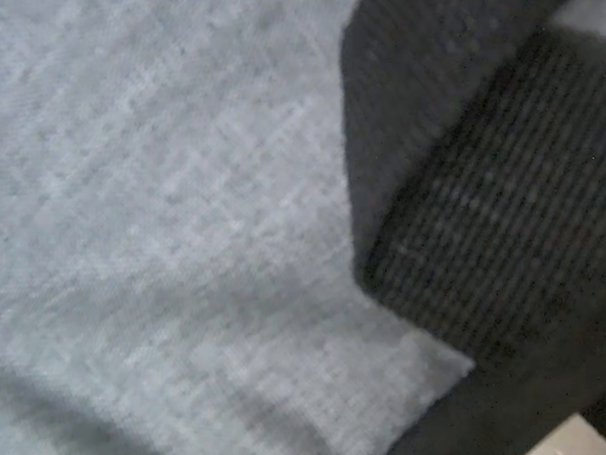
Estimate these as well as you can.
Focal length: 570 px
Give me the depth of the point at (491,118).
~2.4 inches
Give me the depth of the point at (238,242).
~3.5 inches
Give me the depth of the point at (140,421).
~3.7 inches
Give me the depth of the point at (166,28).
~3.6 inches
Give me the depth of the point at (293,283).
~3.3 inches
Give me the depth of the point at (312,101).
~3.2 inches
